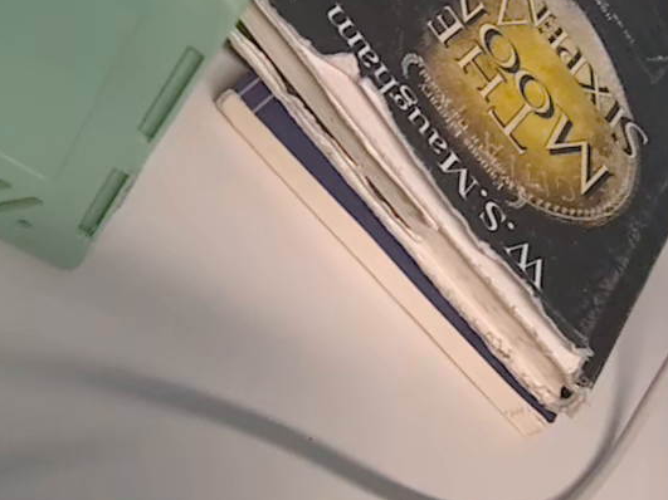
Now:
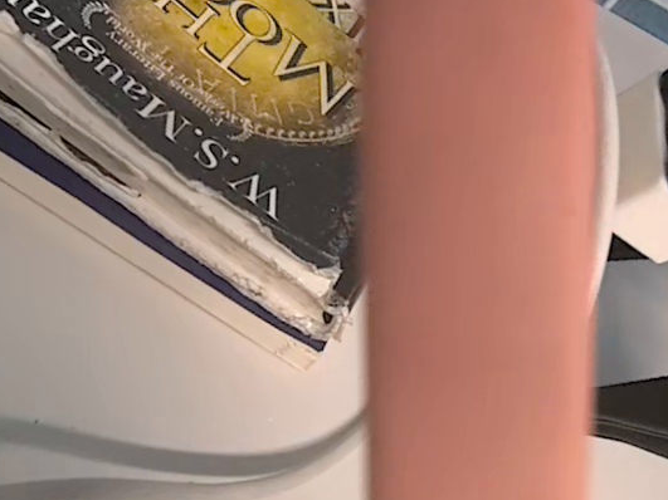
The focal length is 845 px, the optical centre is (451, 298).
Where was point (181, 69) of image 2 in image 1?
[474, 130]
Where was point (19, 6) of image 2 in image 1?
[356, 49]
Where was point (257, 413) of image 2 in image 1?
[484, 470]
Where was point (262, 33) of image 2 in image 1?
[538, 105]
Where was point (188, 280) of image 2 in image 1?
[442, 326]
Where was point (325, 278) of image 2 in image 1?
[577, 357]
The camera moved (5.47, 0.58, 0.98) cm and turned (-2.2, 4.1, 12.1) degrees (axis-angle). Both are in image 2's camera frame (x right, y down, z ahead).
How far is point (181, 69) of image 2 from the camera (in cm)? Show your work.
Match in image 1: (474, 130)
Lens distortion: small, but non-square pixels can throw off triangulation
Depth ≈ 23.9 cm
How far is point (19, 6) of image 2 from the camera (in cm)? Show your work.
Match in image 1: (356, 49)
Lens distortion: small, but non-square pixels can throw off triangulation
Depth ≈ 21.6 cm
